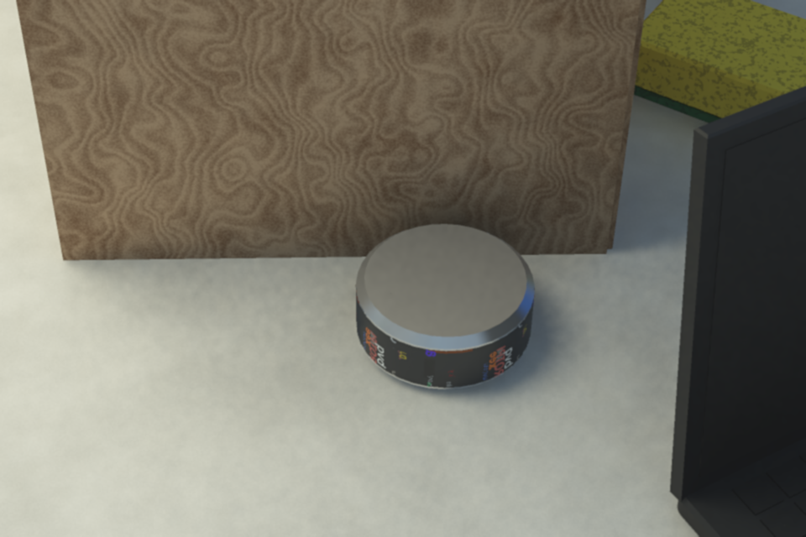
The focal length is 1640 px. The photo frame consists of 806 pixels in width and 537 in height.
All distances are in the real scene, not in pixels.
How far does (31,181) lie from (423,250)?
229 mm

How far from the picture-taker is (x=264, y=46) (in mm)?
744

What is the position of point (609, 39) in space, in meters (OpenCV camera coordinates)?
(0.094, -0.105, 0.747)

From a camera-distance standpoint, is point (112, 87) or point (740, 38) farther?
point (740, 38)

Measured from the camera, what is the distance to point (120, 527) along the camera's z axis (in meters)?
0.711

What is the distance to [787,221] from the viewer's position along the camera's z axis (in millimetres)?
647

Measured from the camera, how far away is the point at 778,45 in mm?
911

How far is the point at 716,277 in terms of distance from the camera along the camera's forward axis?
643mm

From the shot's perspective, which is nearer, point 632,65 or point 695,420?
point 695,420

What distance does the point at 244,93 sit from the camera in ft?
2.502

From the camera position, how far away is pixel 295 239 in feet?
2.714

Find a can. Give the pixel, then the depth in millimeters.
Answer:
(444, 306), 762 millimeters

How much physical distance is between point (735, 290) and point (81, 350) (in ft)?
1.045

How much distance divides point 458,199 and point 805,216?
20.8cm

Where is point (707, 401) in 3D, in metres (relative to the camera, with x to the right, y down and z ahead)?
(0.127, 0.055, 0.683)

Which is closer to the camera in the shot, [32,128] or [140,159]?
[140,159]

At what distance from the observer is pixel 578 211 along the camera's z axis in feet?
2.690

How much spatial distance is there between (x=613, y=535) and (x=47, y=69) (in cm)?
33.0
